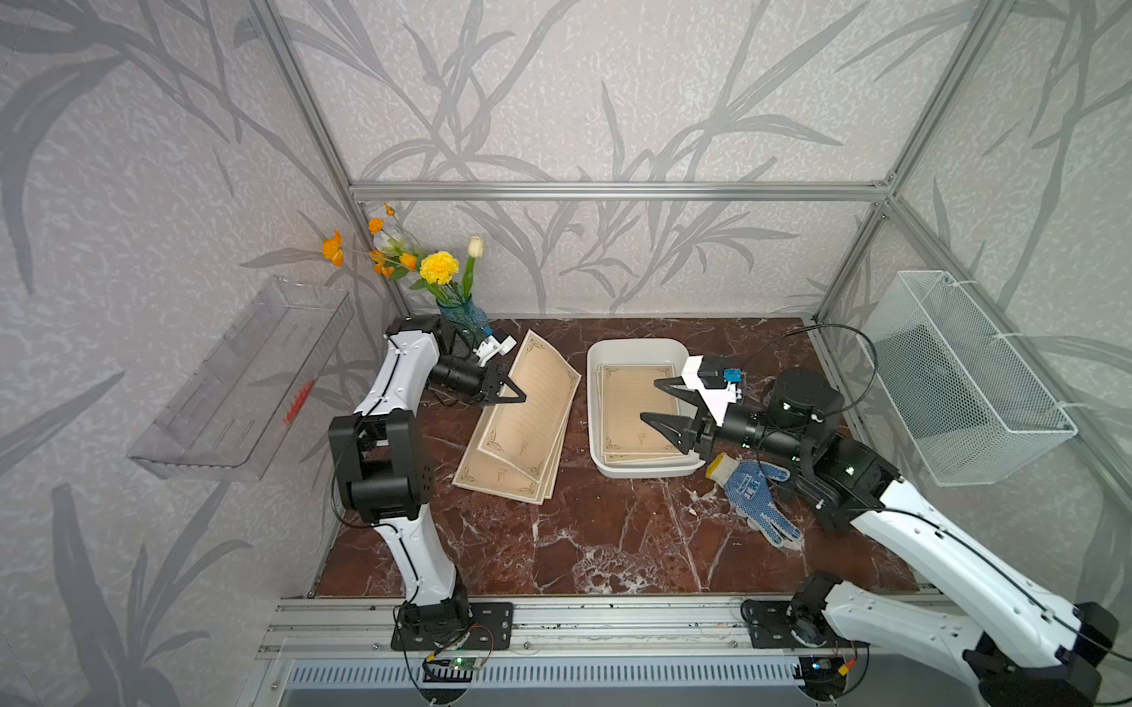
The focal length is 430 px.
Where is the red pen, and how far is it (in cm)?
(303, 394), 68.4 cm
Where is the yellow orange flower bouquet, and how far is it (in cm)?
(394, 250), 101.4 cm
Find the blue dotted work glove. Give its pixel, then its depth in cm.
(749, 485), 91.1 cm
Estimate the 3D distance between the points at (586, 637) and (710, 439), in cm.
46.6
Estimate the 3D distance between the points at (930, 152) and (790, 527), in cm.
80.3
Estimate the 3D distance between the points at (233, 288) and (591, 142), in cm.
69.3
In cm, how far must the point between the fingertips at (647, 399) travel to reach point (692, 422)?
8.6
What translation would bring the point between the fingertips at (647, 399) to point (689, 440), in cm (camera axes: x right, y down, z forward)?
4.5, 4.6, -6.0
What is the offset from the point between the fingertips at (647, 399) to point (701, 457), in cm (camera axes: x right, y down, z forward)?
6.6, 7.2, -4.1
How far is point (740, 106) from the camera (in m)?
0.855
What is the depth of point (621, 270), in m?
1.161
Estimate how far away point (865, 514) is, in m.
0.461
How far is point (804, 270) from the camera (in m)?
1.159
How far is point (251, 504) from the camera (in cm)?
72.5
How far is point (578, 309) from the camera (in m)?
1.255
